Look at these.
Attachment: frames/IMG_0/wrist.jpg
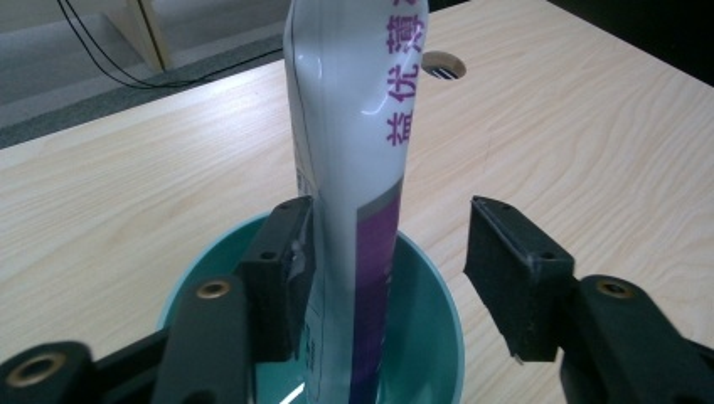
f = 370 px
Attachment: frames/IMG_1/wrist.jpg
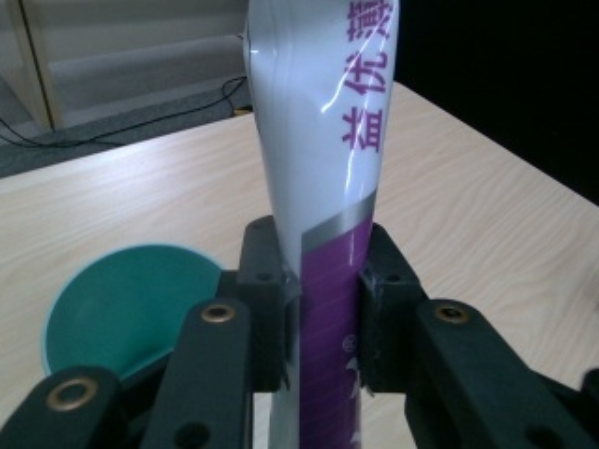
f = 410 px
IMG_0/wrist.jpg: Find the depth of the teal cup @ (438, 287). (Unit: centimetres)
Seen from the camera, the teal cup @ (438, 287) lies at a depth of 10.0 centimetres.
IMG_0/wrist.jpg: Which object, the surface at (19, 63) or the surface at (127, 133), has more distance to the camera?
Out of the surface at (19, 63) and the surface at (127, 133), the one further from the camera is the surface at (19, 63).
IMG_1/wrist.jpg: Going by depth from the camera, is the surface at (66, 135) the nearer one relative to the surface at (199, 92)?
Yes.
